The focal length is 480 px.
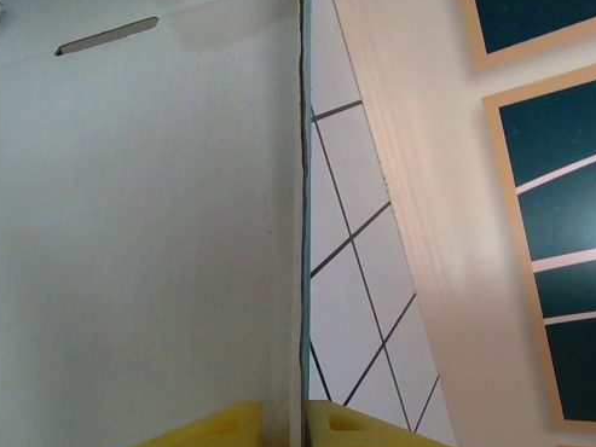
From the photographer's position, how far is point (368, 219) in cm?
42.8

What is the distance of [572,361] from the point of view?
44.3cm

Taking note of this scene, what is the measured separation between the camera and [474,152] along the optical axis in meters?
0.42

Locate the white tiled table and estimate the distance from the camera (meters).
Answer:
(351, 306), 0.376 meters

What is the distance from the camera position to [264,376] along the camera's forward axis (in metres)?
0.10

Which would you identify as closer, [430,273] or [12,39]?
[12,39]

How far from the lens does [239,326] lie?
0.335 feet

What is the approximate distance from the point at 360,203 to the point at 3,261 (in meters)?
0.32

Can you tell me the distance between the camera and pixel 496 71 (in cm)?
39.7

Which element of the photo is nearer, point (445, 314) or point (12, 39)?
point (12, 39)

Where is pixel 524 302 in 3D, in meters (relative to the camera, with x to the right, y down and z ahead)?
(0.208, 0.073, 0.446)

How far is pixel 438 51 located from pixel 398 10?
4.9cm

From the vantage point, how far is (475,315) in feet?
1.55

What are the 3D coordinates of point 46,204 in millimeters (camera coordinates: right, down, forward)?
(-71, -5, 131)

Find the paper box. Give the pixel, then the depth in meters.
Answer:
[103, 257], 0.119 meters

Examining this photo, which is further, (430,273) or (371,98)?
(430,273)

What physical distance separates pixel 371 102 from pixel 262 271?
0.38 meters

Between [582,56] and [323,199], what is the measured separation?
0.713 feet

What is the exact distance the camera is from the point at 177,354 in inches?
4.16
